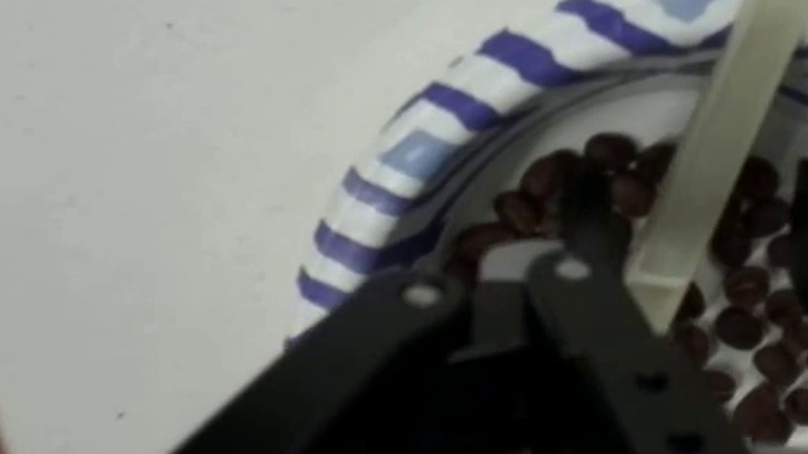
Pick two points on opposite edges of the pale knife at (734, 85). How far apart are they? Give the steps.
Physical span ≈ 1.1 cm
Edges: (712, 75), (772, 103)
Span in pixels = √((772 − 712)² + (103 − 75)²) = 66 px
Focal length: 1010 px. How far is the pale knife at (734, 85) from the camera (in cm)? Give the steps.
Distance = focal length × physical span / span in pixels = 1010 × 1.1 / 66 = 16.8 cm
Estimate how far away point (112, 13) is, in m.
0.191
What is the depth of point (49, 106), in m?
0.194
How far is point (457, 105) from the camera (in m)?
0.161
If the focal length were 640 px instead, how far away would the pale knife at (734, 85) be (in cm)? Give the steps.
Distance = focal length × physical span / span in pixels = 640 × 1.1 / 66 = 10.7 cm
